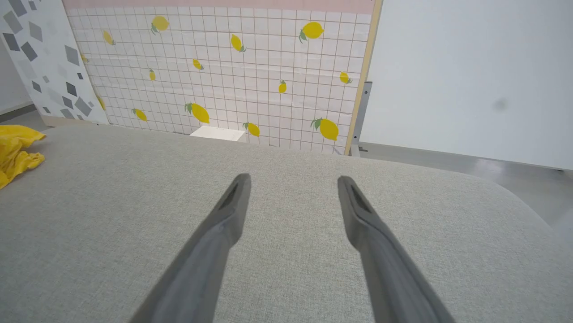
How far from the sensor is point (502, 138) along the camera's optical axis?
3.070 feet

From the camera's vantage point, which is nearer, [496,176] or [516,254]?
[516,254]

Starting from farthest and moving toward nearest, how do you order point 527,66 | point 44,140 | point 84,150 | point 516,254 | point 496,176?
point 496,176 > point 527,66 > point 44,140 > point 84,150 > point 516,254

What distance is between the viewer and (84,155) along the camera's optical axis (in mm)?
386

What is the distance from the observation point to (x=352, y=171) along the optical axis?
0.39m

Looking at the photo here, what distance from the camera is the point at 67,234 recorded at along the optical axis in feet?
0.81

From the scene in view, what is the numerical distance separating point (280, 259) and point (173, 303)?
0.650 ft

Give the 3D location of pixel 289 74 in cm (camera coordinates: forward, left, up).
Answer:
(81.9, -1.7, 31.9)

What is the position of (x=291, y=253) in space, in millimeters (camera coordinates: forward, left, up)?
(241, -7, -102)

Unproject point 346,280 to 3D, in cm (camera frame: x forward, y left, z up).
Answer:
(21.8, -6.1, -12.0)

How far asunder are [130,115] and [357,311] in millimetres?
1282

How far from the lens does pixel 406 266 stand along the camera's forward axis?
61 millimetres

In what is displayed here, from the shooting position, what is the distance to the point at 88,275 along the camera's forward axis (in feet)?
0.69

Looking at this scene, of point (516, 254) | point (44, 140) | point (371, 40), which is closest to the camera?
point (516, 254)

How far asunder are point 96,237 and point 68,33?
1.19 meters

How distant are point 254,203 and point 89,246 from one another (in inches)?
7.53

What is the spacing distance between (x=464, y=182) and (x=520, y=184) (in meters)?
0.91

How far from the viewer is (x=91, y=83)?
3.393 ft

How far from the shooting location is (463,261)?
9.60 inches

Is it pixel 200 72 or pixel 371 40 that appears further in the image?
pixel 200 72

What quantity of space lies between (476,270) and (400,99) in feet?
2.82

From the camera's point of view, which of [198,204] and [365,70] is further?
[365,70]

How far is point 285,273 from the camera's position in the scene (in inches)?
8.72
